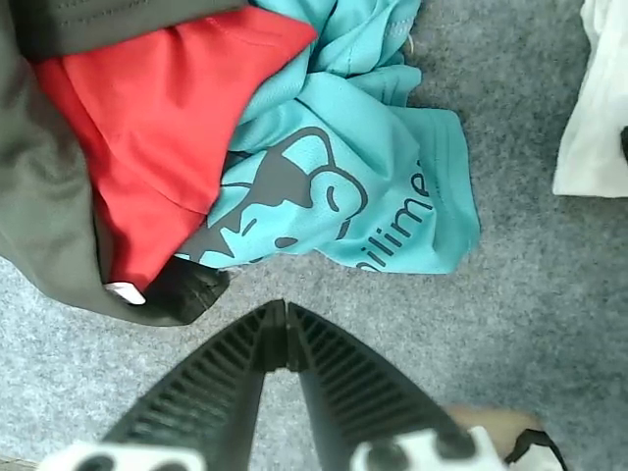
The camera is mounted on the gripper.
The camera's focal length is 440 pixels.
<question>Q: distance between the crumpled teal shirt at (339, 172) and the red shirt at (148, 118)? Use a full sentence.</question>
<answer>The distance separating the crumpled teal shirt at (339, 172) and the red shirt at (148, 118) is roughly 7.9 centimetres.</answer>
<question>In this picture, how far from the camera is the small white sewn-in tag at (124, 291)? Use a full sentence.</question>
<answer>From the lens, the small white sewn-in tag at (124, 291) is about 19.2 centimetres away.</answer>
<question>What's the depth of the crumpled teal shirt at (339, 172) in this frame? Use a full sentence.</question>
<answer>The camera sees the crumpled teal shirt at (339, 172) at a depth of 17.8 centimetres.</answer>
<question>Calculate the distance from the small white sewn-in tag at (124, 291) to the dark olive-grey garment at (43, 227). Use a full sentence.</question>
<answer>The Euclidean distance from the small white sewn-in tag at (124, 291) to the dark olive-grey garment at (43, 227) measures 4.1 centimetres.</answer>
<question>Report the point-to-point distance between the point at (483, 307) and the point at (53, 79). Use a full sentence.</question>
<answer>The real-world distance between the point at (483, 307) and the point at (53, 79) is approximately 22.2 centimetres.</answer>
